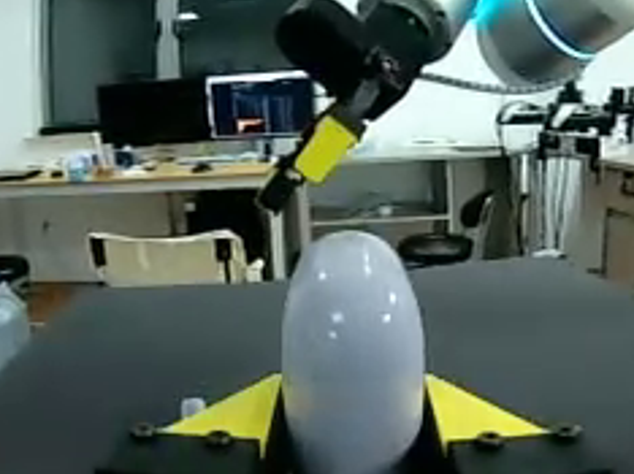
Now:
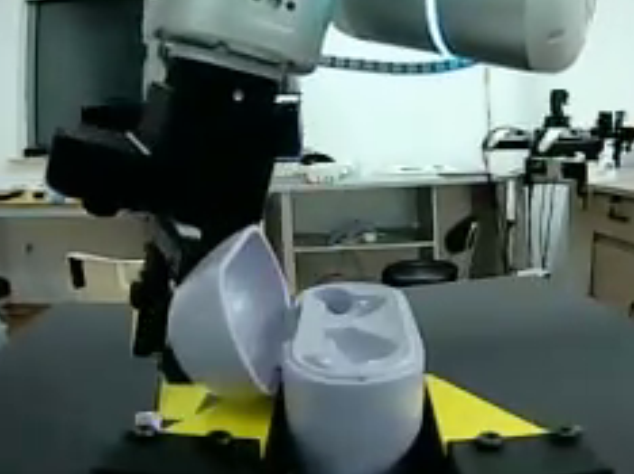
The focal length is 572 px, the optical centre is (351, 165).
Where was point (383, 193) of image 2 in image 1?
[398, 167]
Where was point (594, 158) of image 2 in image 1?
[607, 133]
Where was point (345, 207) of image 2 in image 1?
[360, 180]
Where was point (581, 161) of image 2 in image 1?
[594, 136]
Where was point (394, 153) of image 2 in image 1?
[408, 125]
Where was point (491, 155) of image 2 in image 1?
[505, 129]
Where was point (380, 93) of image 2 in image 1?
hidden
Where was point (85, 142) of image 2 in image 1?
moved
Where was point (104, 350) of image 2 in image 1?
[139, 335]
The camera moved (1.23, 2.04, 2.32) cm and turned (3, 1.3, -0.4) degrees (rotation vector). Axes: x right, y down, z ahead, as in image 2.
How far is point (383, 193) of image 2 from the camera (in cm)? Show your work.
In image 1: (398, 167)
Lens distortion: small
With the camera's turn undone = (398, 167) rotated by (-3, -1.3, 0.4) degrees = (385, 197)
Parallax in y = 197 - 193 = 4 px, too small to triangulate
Depth ≈ 275.3 cm
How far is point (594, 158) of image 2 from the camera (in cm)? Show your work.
In image 1: (607, 133)
Lens distortion: too large to triangulate
Depth ≈ 202.3 cm
